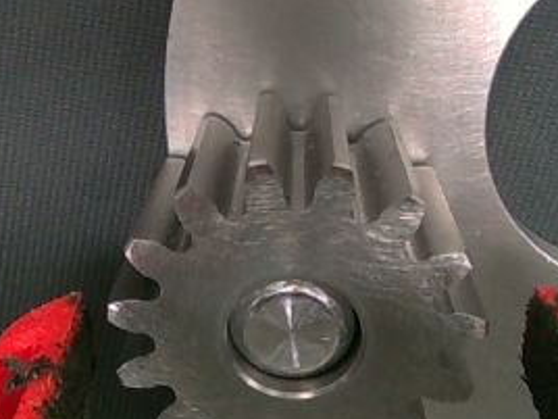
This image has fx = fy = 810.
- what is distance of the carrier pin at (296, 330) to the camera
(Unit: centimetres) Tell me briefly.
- The carrier pin at (296, 330) sits about 8.9 centimeters away.
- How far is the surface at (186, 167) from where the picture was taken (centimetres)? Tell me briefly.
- It's 9.3 centimeters away.
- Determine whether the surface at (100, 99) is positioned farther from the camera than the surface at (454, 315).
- Yep
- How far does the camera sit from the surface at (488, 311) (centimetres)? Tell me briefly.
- The camera is 11.9 centimeters from the surface at (488, 311).
